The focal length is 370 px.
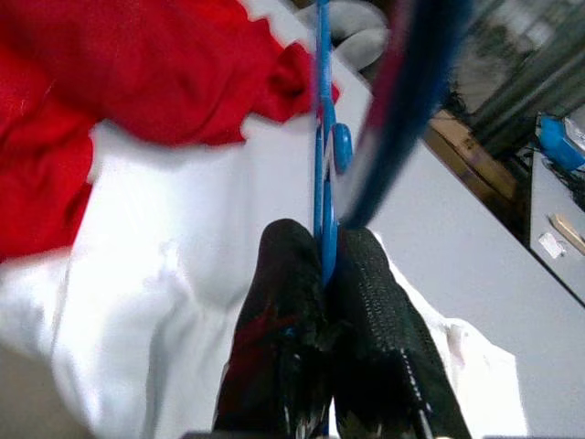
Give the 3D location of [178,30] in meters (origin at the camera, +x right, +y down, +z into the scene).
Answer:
(-0.101, -0.165, 0.328)

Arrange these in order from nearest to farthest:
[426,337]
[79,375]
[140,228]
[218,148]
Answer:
[426,337], [79,375], [140,228], [218,148]

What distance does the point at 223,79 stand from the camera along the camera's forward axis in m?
0.348

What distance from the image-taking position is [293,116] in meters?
0.413

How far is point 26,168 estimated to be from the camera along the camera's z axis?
214 mm

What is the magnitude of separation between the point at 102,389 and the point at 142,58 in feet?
0.761

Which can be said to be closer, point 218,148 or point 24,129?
point 24,129

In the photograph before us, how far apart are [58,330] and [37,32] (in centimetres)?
20.0

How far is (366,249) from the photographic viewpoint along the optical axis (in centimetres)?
7.3

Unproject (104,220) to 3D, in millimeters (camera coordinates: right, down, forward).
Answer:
(-111, 3, 219)

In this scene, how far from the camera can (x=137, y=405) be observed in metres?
0.176

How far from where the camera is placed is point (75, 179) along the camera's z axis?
0.734ft

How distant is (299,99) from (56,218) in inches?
11.62

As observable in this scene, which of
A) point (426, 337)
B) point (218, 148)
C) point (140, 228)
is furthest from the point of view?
point (218, 148)

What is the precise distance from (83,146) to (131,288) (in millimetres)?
105

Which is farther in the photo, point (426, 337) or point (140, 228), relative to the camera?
point (140, 228)

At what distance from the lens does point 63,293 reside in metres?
0.181

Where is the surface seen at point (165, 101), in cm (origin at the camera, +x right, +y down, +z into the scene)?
(-10.0, -9.0, 29.2)

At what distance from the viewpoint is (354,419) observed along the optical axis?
0.062m

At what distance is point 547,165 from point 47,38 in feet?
4.359

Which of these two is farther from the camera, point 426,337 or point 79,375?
point 79,375

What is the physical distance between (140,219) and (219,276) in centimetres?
6.2

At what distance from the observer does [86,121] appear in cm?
26.0
